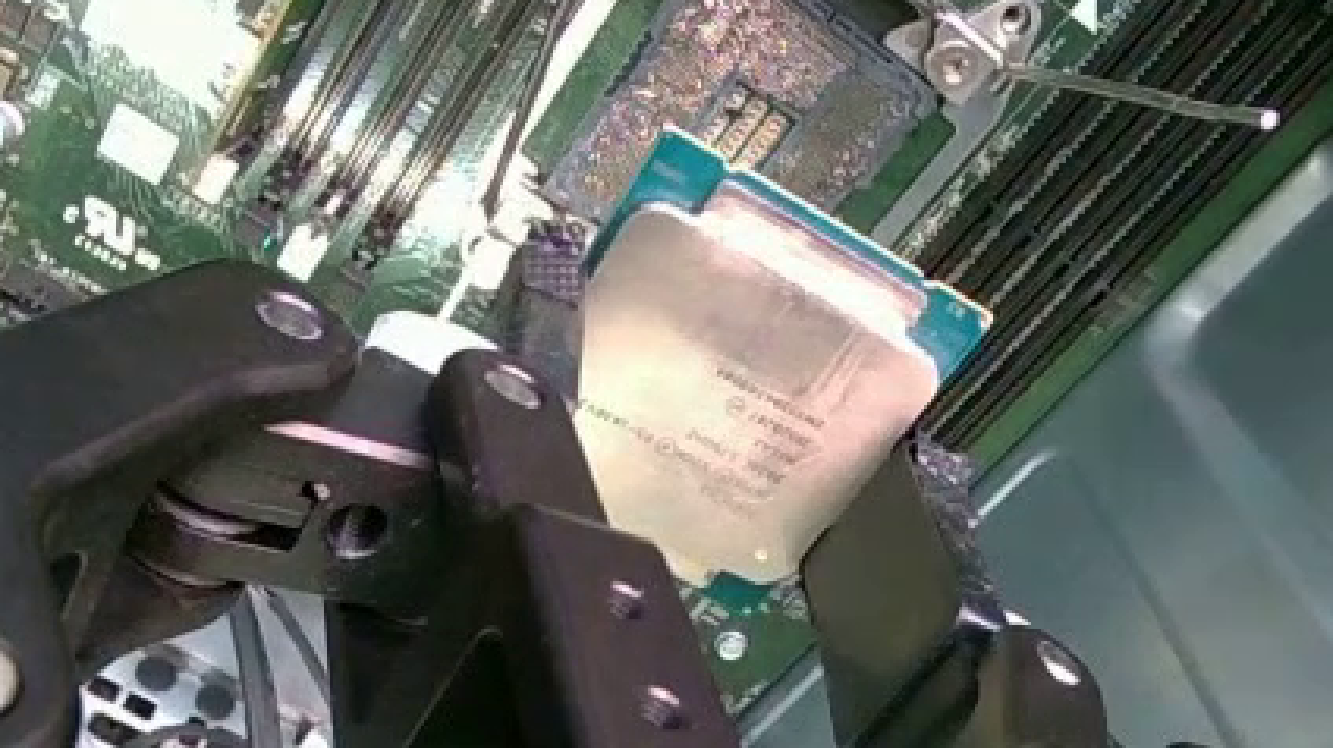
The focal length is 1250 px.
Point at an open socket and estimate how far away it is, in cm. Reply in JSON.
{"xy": [762, 64], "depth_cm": 22.9}
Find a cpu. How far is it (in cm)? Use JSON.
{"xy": [756, 394], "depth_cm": 14.5}
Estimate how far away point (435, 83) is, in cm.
23.2
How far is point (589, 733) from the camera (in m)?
0.074
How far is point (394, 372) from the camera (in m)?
0.115
